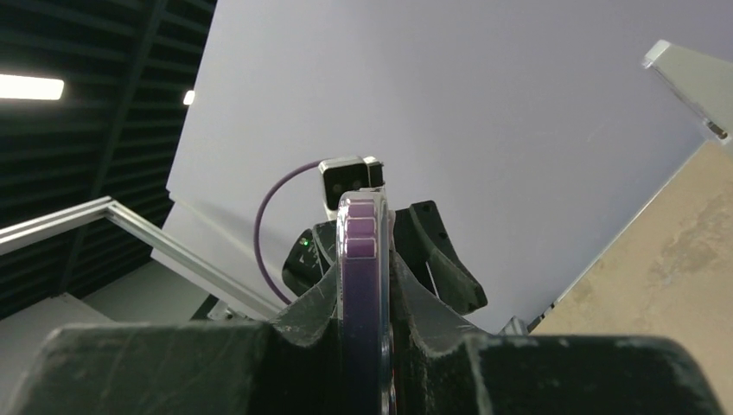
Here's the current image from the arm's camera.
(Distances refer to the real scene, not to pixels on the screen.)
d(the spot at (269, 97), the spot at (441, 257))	27.3 inches
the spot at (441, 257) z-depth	11.1 inches
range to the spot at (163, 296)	133.2 inches
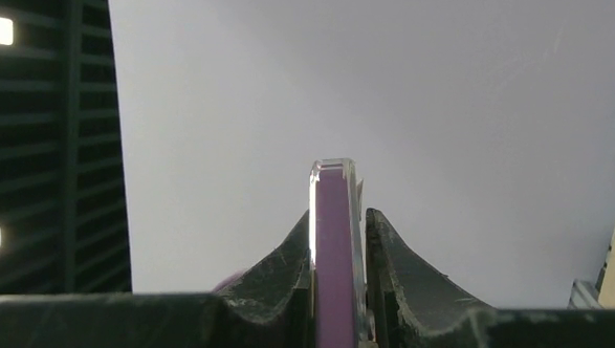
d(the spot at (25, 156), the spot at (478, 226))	92.5 inches
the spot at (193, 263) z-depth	40.9 inches
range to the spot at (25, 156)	94.4 inches
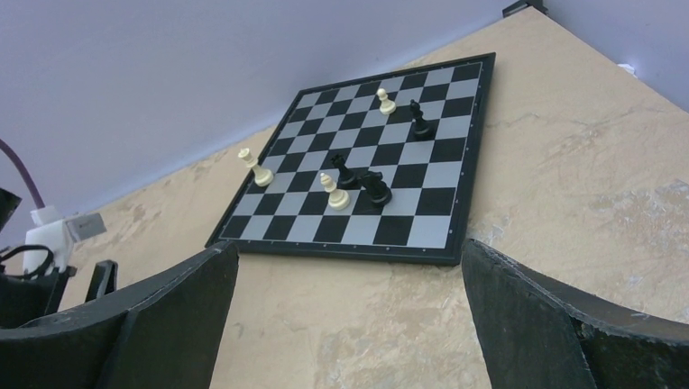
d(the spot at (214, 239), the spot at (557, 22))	22.9 inches
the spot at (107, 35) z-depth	22.7 inches
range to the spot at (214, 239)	19.4 inches
